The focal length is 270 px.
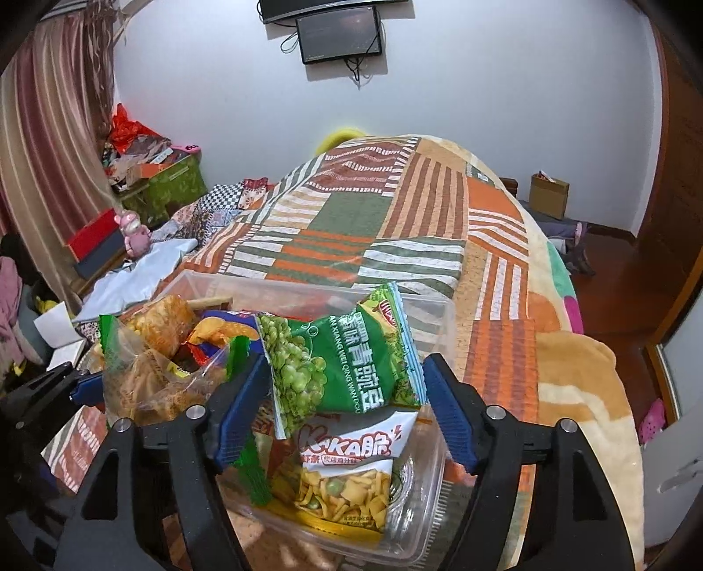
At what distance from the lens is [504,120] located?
1024mm

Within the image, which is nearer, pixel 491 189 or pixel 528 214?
pixel 528 214

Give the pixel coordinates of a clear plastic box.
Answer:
[433, 307]

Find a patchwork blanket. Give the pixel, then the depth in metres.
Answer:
(396, 211), 0.399 metres

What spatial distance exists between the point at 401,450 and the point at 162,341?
0.479 feet

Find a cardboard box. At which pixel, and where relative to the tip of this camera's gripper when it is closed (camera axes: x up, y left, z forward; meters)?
(549, 195), offset (0.493, -0.980, 0.828)

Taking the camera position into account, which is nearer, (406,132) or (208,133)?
(406,132)

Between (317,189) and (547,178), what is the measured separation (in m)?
1.17

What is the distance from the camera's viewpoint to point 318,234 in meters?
0.39

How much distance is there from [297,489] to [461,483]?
0.11 meters

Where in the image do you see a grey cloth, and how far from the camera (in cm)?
(136, 272), 67.8 cm

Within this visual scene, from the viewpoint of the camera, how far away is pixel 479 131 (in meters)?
1.11

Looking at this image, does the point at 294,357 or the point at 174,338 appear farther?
the point at 174,338

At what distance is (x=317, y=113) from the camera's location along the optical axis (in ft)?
4.04

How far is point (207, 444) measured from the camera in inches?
2.40

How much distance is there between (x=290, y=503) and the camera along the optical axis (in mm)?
99

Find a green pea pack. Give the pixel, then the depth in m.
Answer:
(334, 365), 0.115 m

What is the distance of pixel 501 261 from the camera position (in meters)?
0.31

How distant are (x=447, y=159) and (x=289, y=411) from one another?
59.3cm

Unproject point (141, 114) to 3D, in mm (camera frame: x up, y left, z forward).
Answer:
(1297, 1478, 1240)

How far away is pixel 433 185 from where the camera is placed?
0.43m

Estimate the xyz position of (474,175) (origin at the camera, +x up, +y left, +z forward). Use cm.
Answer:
(25.3, -28.5, 50.5)
